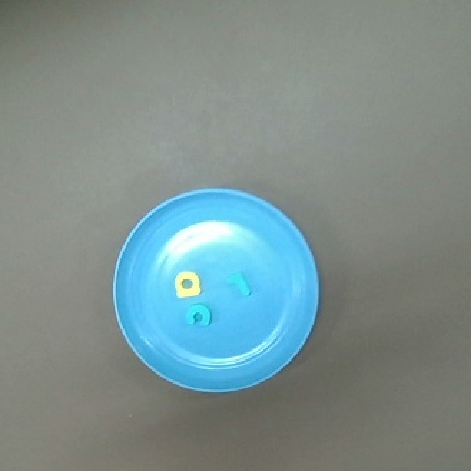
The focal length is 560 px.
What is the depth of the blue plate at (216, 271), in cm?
54.1
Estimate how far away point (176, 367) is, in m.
0.56
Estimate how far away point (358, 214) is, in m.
0.53
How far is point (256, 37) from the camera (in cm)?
50.9
